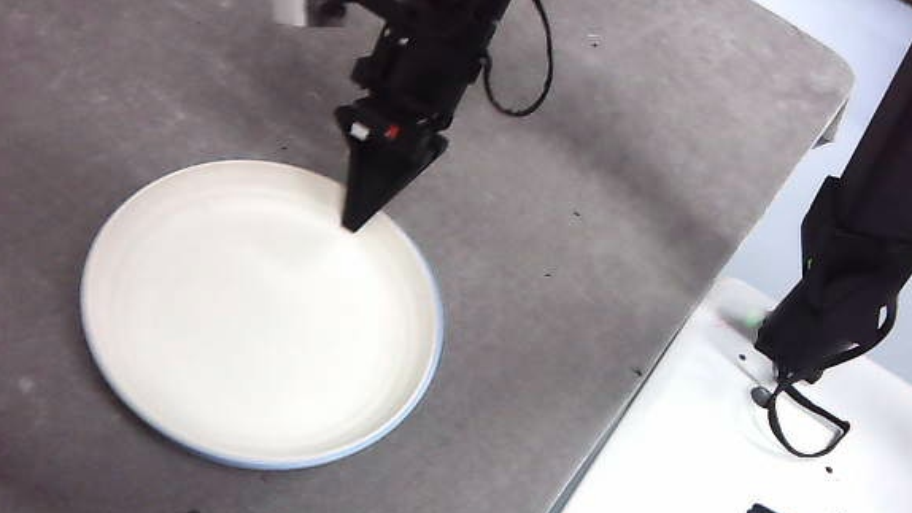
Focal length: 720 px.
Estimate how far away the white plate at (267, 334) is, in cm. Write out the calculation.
Actual size ≈ 23.5 cm
Opposite edges: (112, 218), (408, 412)
Size in pixels = sqrt((408 - 112)^2 + (412 - 218)^2) = 354 px
Depth = focal length * actual size / size in pixels = 720 * 23.5 / 354 = 47.8 cm
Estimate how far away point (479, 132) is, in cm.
66.3
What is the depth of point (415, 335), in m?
0.503
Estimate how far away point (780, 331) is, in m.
0.564
